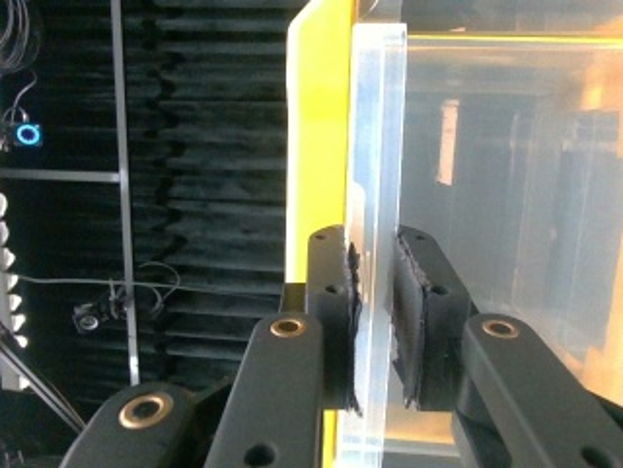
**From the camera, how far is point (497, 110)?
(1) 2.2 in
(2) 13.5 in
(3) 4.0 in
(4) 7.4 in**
3

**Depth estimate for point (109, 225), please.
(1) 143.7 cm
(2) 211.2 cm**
2

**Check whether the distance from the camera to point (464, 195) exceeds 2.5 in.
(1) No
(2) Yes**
2

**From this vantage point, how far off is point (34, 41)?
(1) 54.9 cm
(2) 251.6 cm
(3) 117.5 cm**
3

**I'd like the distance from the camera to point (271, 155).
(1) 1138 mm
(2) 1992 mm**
2

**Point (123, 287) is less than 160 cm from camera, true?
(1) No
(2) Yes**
1

